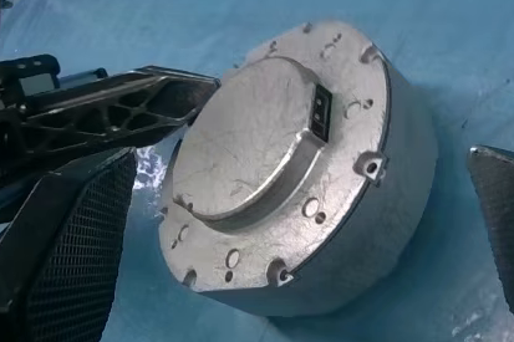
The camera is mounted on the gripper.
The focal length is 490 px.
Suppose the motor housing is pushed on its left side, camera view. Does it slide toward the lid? no
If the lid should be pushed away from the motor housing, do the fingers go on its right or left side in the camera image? right
